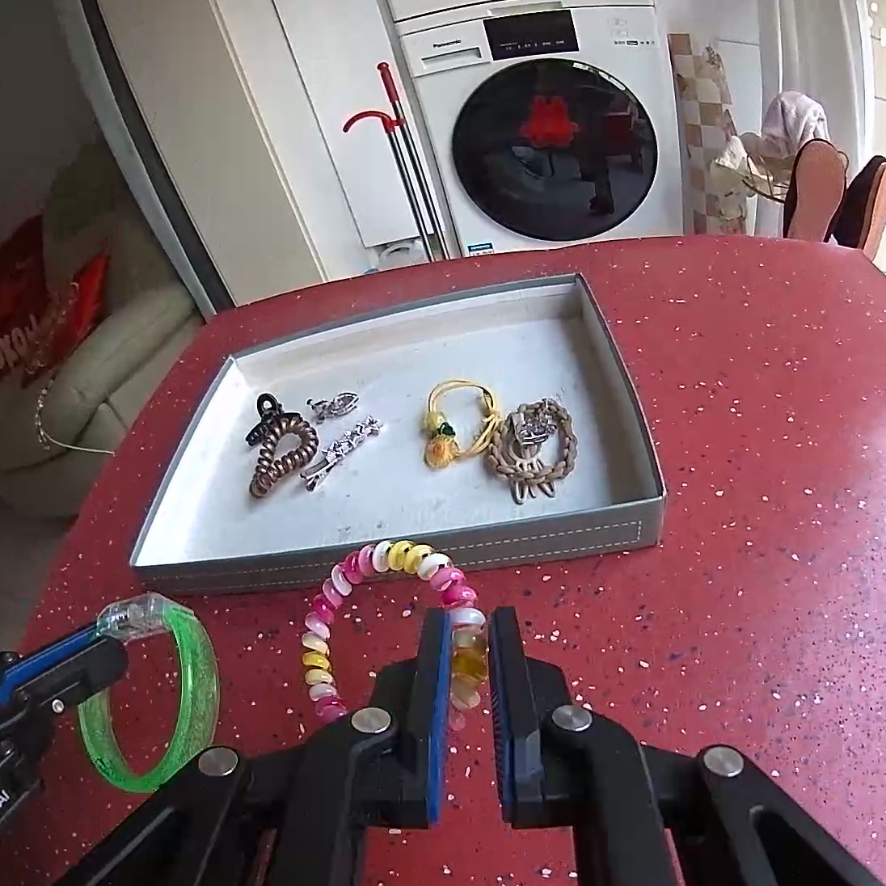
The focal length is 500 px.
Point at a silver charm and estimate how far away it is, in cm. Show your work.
Pixel: (368, 426)
Opposite edges: (304, 482), (376, 419)
Apparent size = sqrt((376 - 304)**2 + (482 - 419)**2) = 96 px
Actual size ~ 6.0 cm
Depth = focal length * actual size / apparent size = 500 * 6.0 / 96 = 31.2 cm
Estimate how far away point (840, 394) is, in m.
0.247
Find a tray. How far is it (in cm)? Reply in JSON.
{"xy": [534, 339], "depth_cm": 33.6}
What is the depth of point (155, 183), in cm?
79.5
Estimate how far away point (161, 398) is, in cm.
44.5
